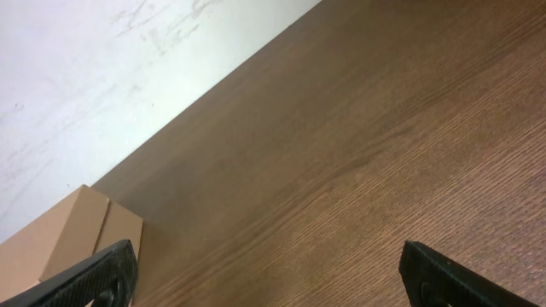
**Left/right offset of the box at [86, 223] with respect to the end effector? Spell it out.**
Left by nine inches

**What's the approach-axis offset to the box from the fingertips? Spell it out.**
Seven inches

